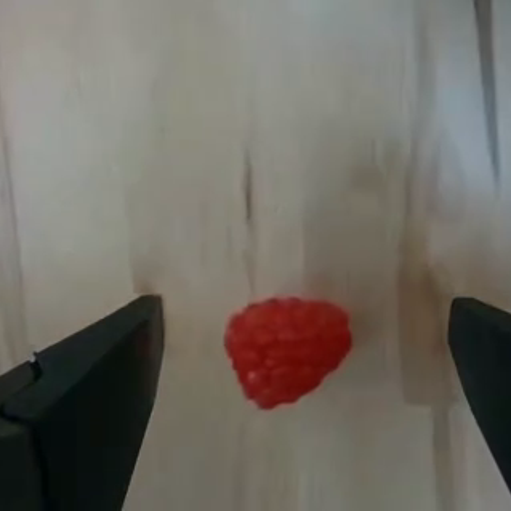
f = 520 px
Input: what is distance of the tiny red berry to the camera
Answer in mm.
Output: ~122 mm
Input: gripper aperture needed for the tiny red berry, in mm?
Output: ~30 mm
